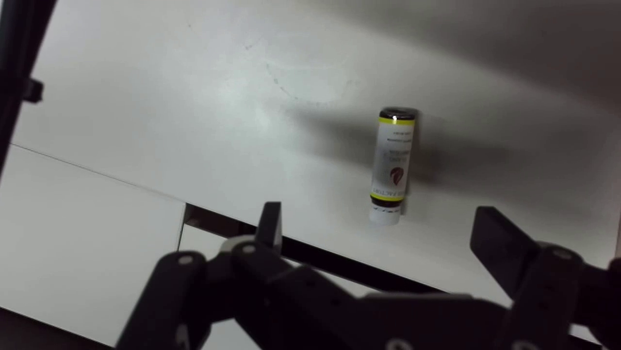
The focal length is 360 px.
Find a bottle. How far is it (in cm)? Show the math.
Position in the image: (393, 155)
Edge pixels: (373, 164), (410, 168)
Apparent span = √((410 − 373)² + (168 − 164)²) = 37 px
Real span ≈ 2.5 cm
Depth = focal length × real span / apparent span = 360 × 2.5 / 37 = 24.3 cm
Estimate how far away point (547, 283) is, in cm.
9.3
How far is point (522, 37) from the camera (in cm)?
22.6
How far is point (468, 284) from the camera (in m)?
0.280
